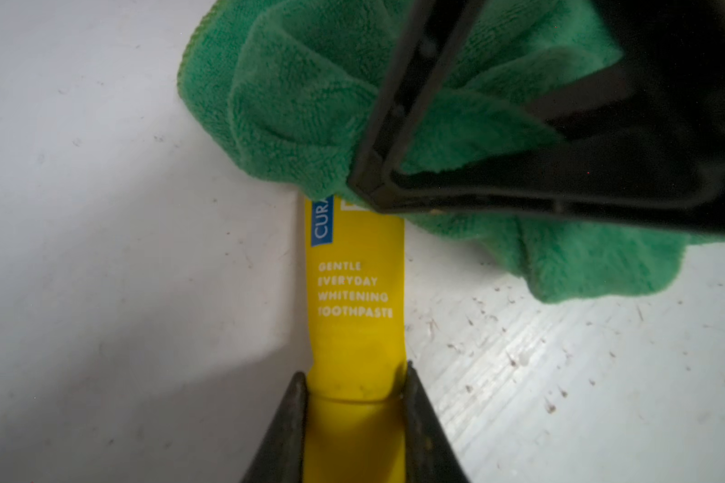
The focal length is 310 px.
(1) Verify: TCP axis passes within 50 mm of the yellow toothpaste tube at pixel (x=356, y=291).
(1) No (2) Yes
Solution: 2
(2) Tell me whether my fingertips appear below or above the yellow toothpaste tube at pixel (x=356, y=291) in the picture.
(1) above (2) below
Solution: 2
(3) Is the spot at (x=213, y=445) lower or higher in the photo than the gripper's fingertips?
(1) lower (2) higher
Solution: 1
